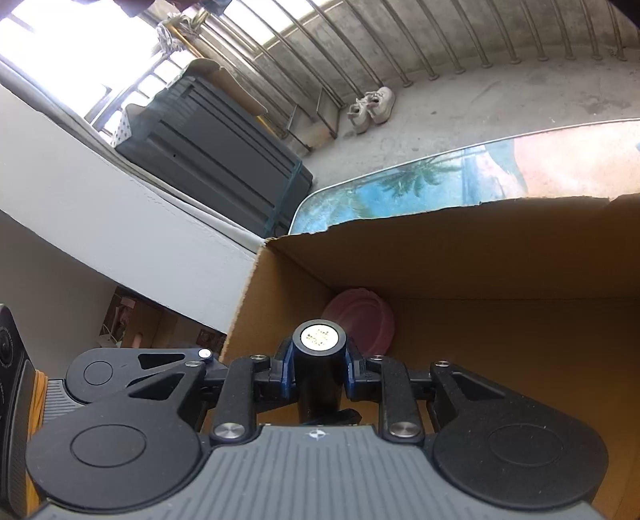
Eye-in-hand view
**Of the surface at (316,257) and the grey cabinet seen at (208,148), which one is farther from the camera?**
The grey cabinet seen at (208,148) is the farther one.

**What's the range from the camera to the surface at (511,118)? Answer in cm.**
78.6 cm.

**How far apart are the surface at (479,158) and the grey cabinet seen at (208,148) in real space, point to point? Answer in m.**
Somewhere around 0.943 m.

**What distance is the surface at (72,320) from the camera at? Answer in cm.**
97.3 cm from the camera.

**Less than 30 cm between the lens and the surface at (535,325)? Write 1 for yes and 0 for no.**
1

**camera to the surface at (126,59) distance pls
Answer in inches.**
I'd estimate 43.8 in.

